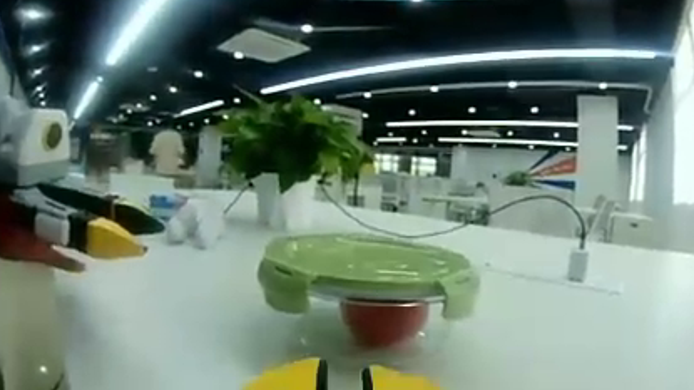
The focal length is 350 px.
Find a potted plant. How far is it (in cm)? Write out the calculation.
Location: (288, 143)
Edges: (237, 109), (314, 181)
Size in the image = sqrt((314 - 237)^2 + (181 - 109)^2) = 105 px
Physical size: about 23.2 cm
Depth = focal length * physical size / size in the image = 350 * 23.2 / 105 = 77.3 cm
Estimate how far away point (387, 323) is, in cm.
26.1
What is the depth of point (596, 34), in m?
3.154
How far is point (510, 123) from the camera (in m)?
5.103
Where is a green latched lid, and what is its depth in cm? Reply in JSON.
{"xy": [330, 265], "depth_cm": 24.4}
